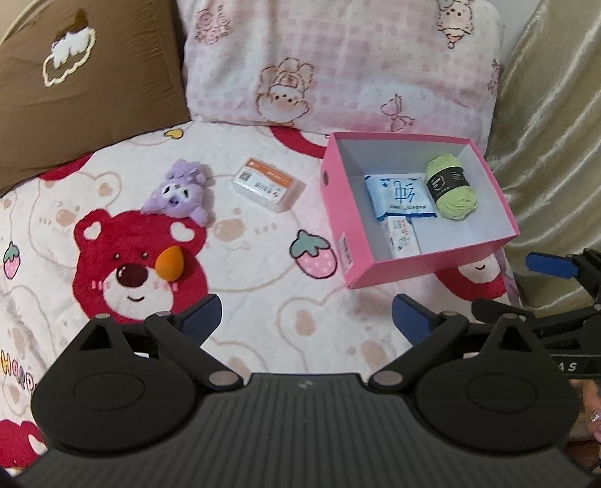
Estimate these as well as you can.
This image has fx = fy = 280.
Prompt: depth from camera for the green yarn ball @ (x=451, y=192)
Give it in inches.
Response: around 17.0 in

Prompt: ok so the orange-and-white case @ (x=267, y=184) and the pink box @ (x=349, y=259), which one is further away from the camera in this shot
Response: the orange-and-white case

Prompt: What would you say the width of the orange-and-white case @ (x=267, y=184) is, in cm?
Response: around 6.2 cm

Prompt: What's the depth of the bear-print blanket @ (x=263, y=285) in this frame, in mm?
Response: around 383 mm

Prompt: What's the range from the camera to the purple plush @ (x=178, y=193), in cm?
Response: around 38.6 cm

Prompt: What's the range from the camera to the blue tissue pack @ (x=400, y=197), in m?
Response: around 0.458 m

